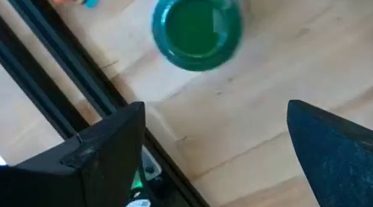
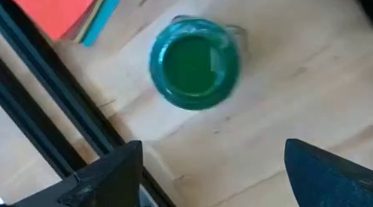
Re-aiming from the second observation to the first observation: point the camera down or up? Down
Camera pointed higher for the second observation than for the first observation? Yes
